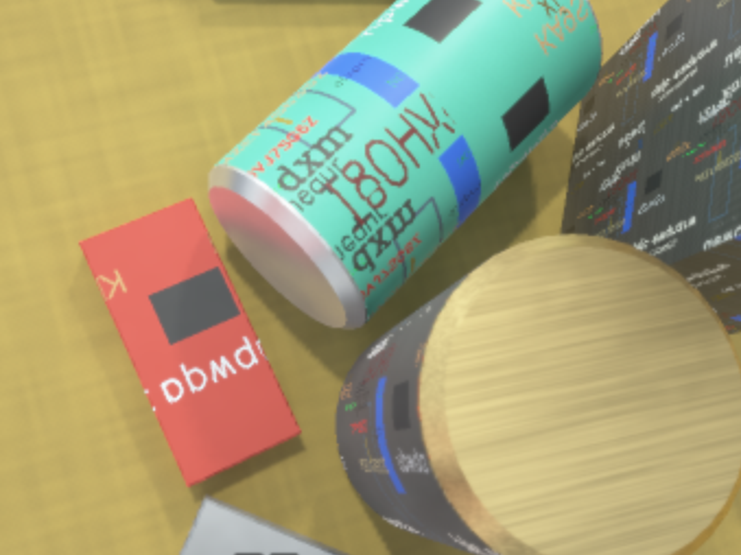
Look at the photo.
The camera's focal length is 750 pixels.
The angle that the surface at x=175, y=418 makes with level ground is 0°.
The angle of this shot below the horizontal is 71°.
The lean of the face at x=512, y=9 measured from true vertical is 89°.
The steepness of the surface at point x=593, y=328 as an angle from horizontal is 0°.
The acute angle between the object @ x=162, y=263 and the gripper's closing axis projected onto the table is 65°.
